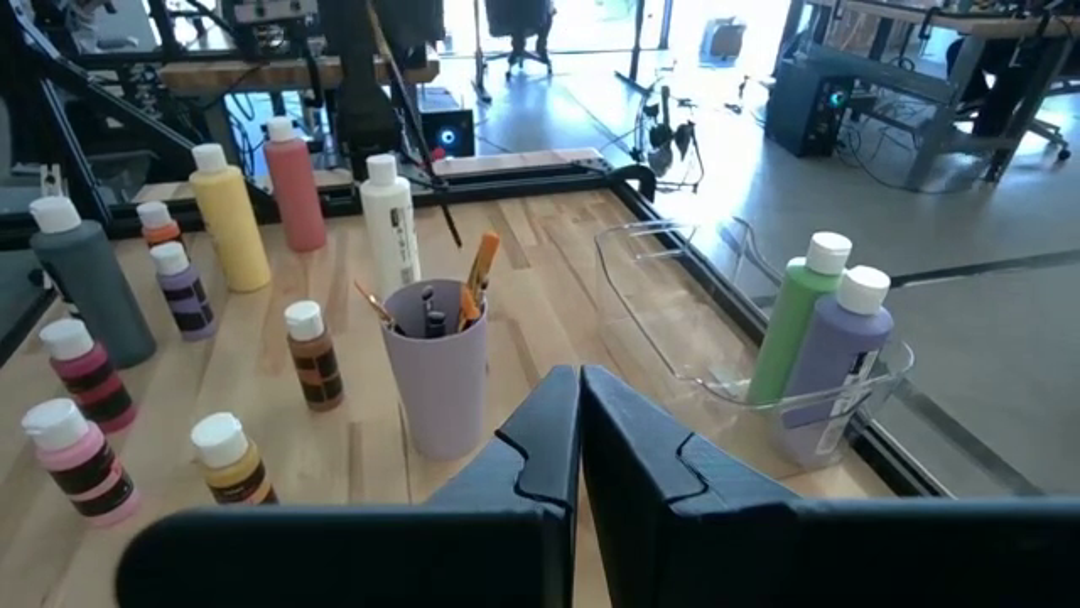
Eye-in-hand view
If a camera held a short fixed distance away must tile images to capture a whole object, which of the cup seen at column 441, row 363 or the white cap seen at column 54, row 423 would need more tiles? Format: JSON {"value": "the cup"}
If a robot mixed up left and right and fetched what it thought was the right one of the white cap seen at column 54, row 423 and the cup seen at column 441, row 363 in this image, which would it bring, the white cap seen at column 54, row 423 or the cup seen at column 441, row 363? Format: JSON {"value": "the white cap"}
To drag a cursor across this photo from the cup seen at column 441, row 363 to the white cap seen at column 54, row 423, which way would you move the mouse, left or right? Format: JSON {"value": "left"}
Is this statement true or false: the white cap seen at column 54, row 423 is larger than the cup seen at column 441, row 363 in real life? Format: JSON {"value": "false"}
